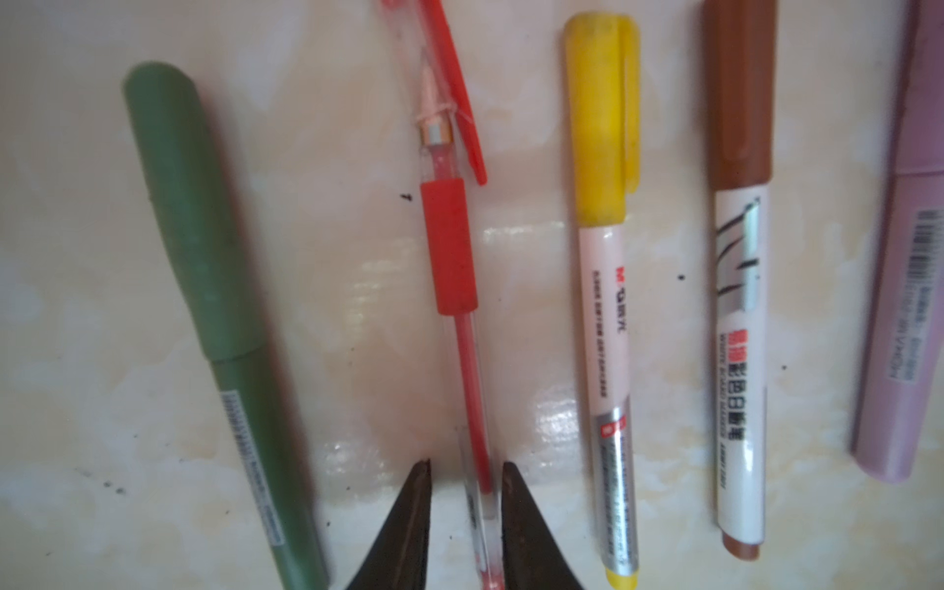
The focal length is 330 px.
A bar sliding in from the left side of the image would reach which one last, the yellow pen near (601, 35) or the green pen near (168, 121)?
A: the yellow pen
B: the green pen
A: the yellow pen
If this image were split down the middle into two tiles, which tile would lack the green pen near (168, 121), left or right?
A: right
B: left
A: right
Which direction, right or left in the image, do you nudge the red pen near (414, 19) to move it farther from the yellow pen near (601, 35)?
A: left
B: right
A: left
